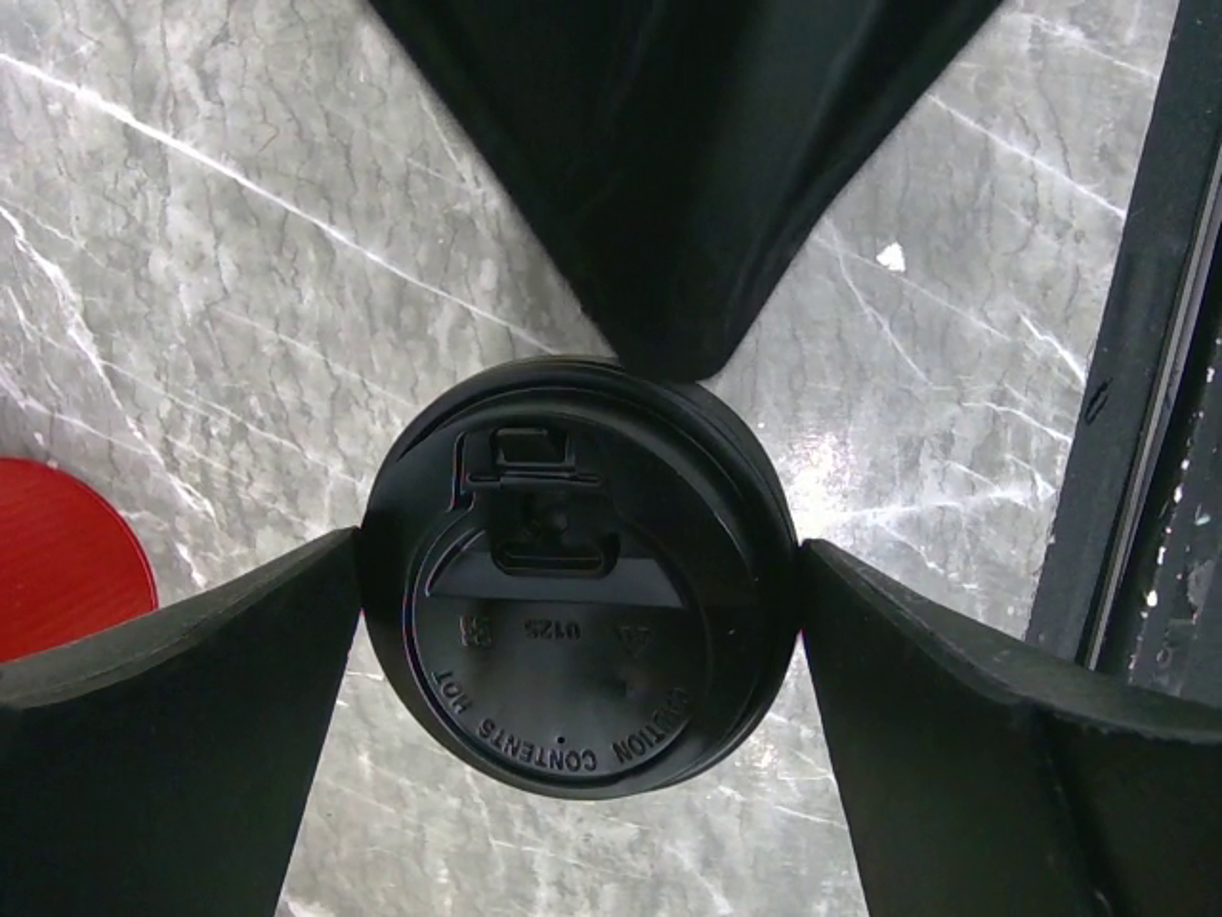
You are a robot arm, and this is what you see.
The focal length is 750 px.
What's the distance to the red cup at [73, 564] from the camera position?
25.3 cm
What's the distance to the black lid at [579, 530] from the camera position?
13.2 cm
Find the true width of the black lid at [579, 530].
8.0 cm
